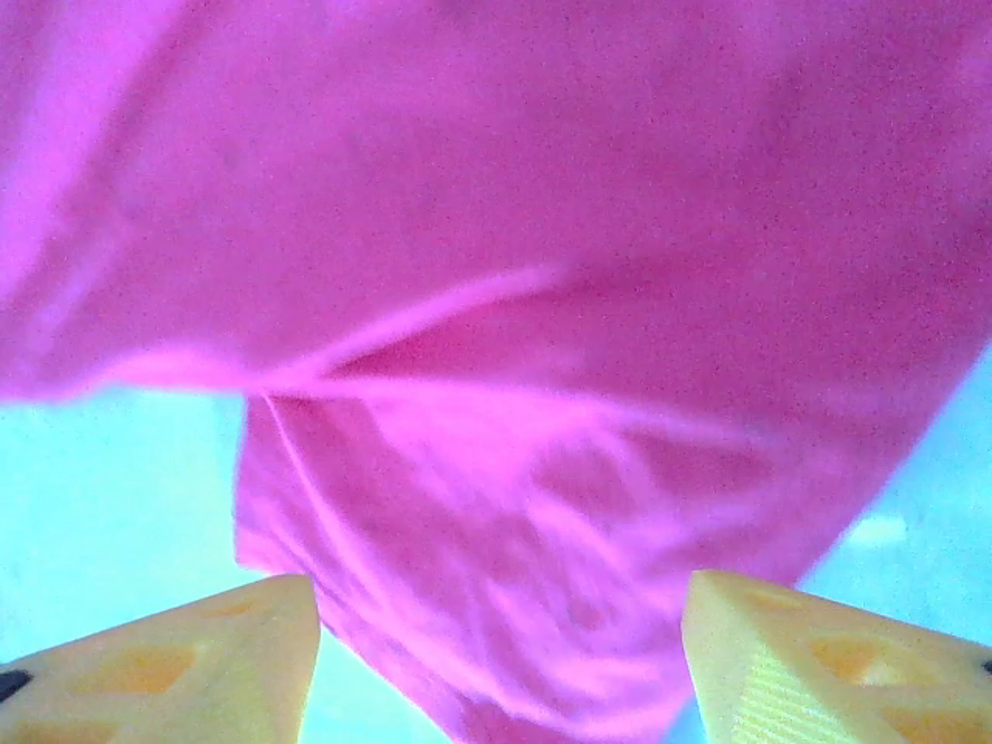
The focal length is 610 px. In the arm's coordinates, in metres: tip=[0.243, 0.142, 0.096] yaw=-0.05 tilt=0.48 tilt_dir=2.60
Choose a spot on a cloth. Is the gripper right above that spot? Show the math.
Cloth: at (586, 298)
Where the gripper would land: (628, 430)
Gap right in the picture ≈ -0.013 m
Gap up in the picture ≈ 0.036 m
Picture right, in the arm's axes = (cos(yaw), sin(yaw)) = (cos(-0.05), sin(-0.05)) = (0.999, -0.050)
Picture up, in the arm's axes = (-sin(yaw), cos(yaw)) = (0.050, 0.999)
Move = gap right × picture right + gap up × picture up = -0.013 × (0.999, -0.050) + 0.036 × (0.050, 0.999) = (-0.011, 0.037) m
Goal = tip + move = (0.243, 0.142) + (-0.011, 0.037) = (0.232, 0.179) m
Distance to move = √((-0.011)² + 0.037²) = 0.039 m
Lined up (within 0.02 m)? 0.039 ≥ 0.02, so no
